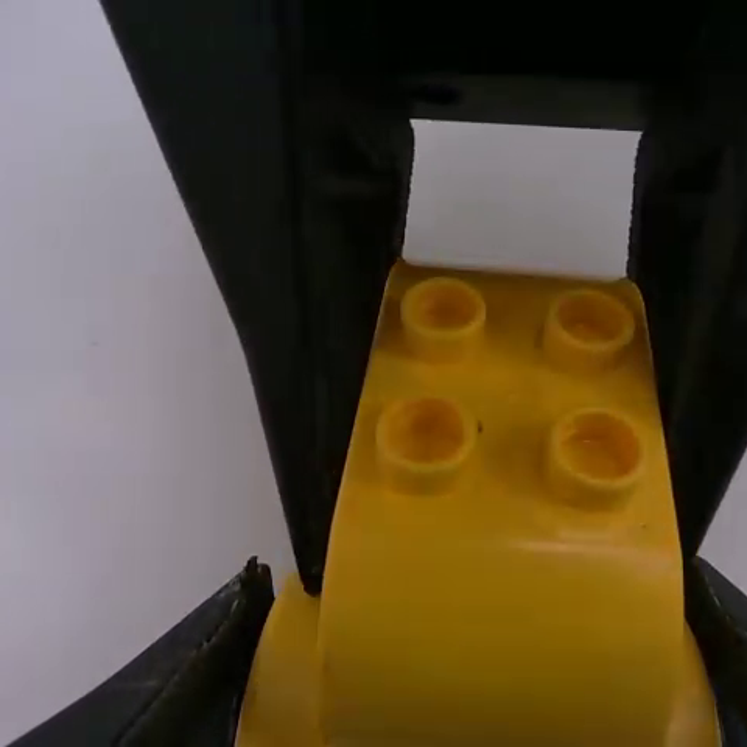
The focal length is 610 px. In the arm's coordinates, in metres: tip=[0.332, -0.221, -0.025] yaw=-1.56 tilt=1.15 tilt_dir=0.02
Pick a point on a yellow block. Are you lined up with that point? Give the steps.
Yellow block: at (501, 607)
Spot straight below the gripper: (450, 599)
Gap right in the image ≈ 0.006 m
Gap up in the image ≈ -0.014 m
Image right, in the arm's axes = (cos(yaw), sin(yaw)) = (cos(-1.56), sin(-1.56)) = (0.011, -1.000)
Image up, in the arm's axes = (-sin(yaw), cos(yaw)) = (1.000, 0.011)
Move = gap right * image right + gap up * image up = 0.006 * (0.011, -1.000) + (-0.014) * (1.000, 0.011) = (-0.014, -0.006) m
Goal = tip + move = (0.332, -0.221) + (-0.014, -0.006) = (0.318, -0.227) m
Distance to move = sqrt((-0.014)^2 + (-0.006)^2) = 0.015 m
Lined up (within 0.02 m)? 0.015 < 0.02, so yes
